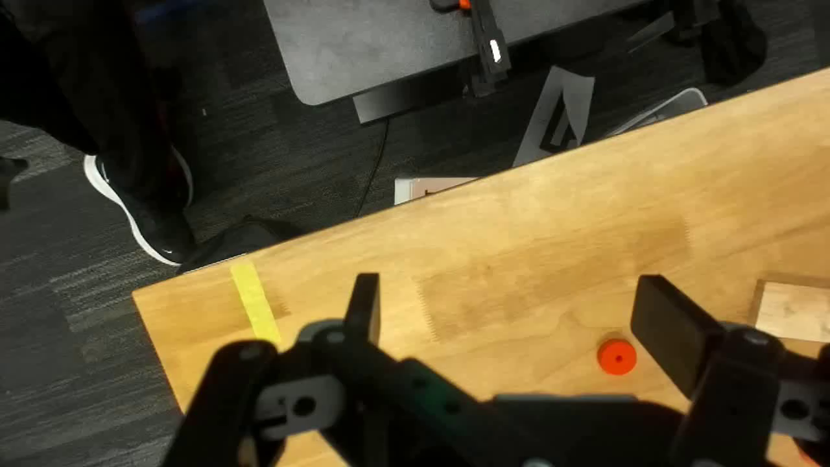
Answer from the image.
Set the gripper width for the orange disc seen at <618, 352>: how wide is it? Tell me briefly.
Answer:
My estimate is 39 mm.
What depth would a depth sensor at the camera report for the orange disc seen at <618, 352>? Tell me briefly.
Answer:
About 477 mm.
